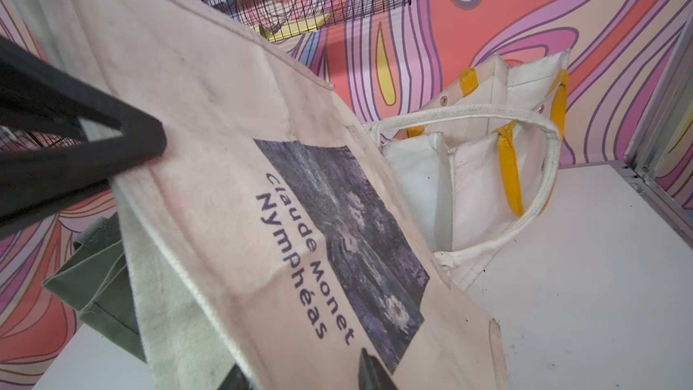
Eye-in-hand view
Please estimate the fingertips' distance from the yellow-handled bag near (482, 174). ~14.3 in
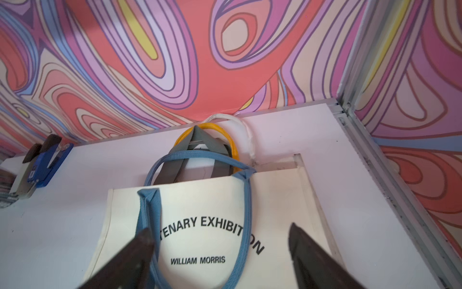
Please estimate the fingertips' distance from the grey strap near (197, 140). ~12.0 in
